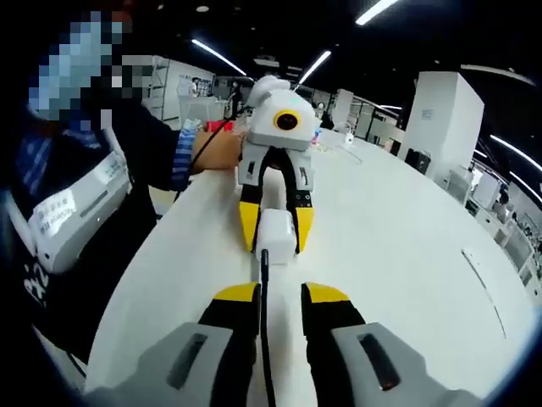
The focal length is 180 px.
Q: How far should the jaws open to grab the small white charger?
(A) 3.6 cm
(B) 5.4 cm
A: (A) 3.6 cm
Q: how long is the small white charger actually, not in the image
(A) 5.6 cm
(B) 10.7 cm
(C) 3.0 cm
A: (A) 5.6 cm
